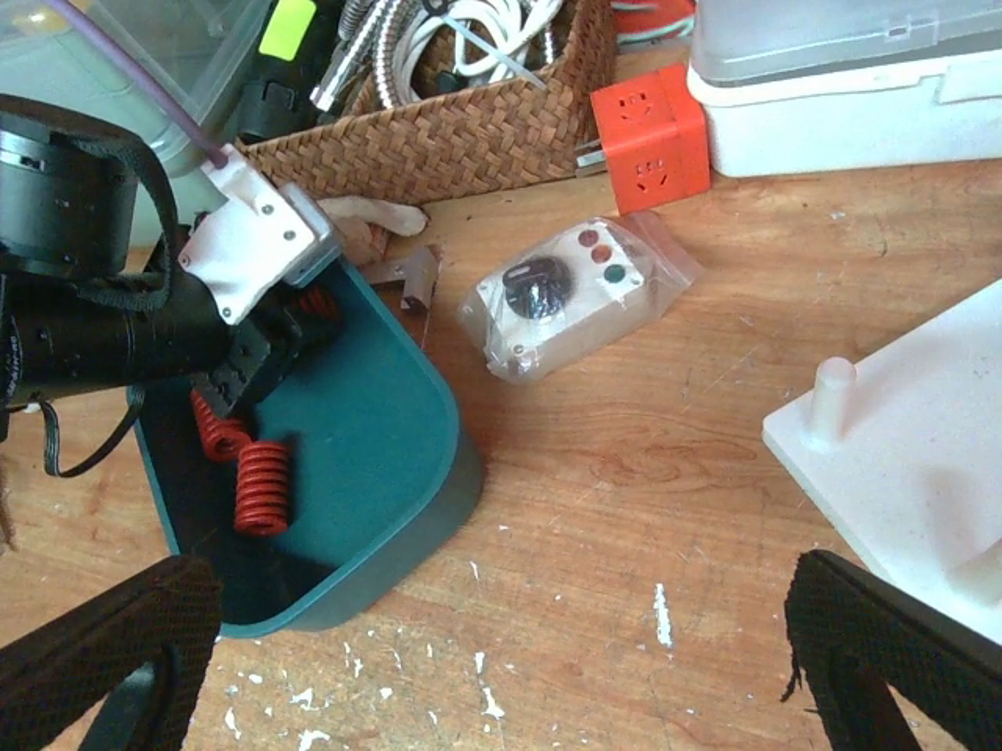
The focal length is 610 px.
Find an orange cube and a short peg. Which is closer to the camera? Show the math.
Orange cube: pixel (652, 119), depth ≈ 35.1 cm
Short peg: pixel (832, 402), depth ≈ 24.1 cm
Comparison: 24.1 < 35.1
Closer: short peg
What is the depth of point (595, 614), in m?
0.29
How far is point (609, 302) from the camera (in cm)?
32.8
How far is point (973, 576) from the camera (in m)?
0.21
